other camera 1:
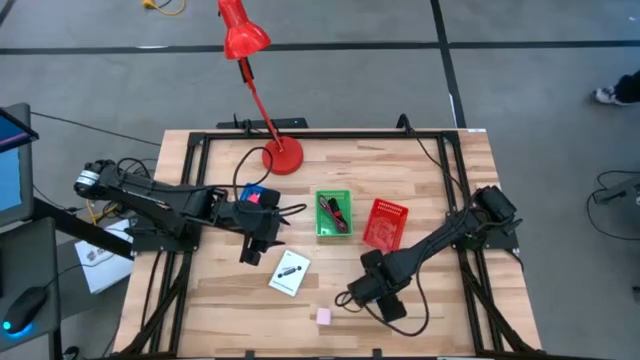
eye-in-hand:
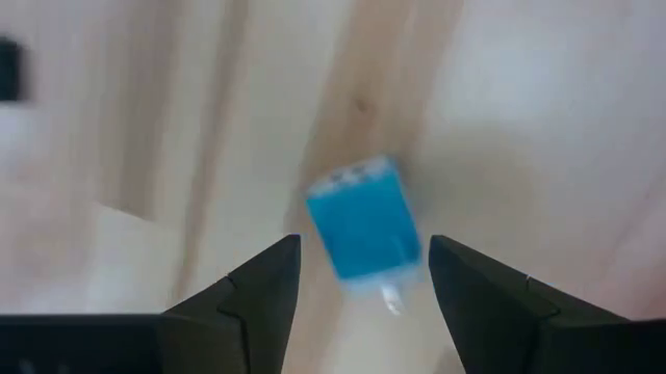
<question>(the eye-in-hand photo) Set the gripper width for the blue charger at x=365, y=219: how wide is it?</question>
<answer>I'd put it at 3.1 centimetres.</answer>
